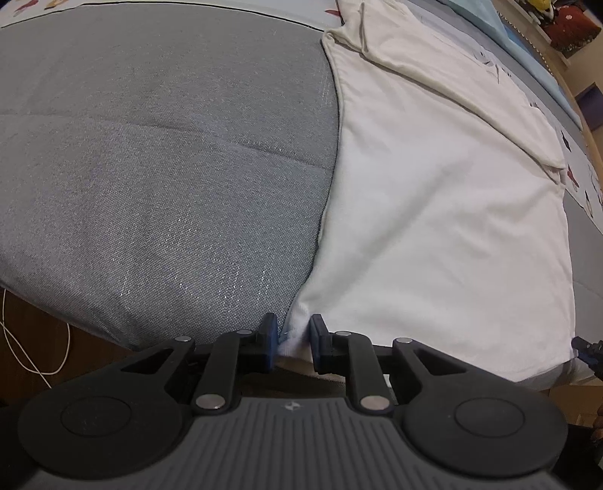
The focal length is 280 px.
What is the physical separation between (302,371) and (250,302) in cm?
5.4

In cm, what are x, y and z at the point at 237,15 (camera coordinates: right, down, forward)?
(-6.5, -26.8, 22.7)

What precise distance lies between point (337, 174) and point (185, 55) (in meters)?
0.182

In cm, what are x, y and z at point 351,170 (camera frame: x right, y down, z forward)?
(4.4, -6.3, 20.7)

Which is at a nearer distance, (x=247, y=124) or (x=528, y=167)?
(x=247, y=124)

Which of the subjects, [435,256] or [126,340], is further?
[435,256]

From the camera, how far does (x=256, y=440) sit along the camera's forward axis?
0.048 m

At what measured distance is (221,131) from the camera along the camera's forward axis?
7.46 inches

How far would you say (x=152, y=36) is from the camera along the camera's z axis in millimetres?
195

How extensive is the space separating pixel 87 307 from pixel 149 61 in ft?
0.711

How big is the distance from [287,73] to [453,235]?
209 millimetres

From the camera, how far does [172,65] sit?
0.633 ft

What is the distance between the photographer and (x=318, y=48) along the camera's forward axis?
0.240 meters

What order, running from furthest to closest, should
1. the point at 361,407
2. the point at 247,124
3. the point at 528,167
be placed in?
the point at 528,167 → the point at 247,124 → the point at 361,407

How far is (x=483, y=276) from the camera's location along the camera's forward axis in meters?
0.222

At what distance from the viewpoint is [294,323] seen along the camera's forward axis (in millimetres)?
168

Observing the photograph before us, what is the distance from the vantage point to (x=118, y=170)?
163mm

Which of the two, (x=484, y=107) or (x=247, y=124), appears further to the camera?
(x=484, y=107)

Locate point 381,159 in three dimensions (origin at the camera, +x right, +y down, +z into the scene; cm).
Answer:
(7.3, -7.8, 21.7)

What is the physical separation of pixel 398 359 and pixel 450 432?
0.135 feet

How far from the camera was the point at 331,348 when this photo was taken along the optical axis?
0.105 m

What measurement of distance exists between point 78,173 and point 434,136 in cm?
31.9

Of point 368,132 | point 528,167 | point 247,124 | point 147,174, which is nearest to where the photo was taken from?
point 147,174
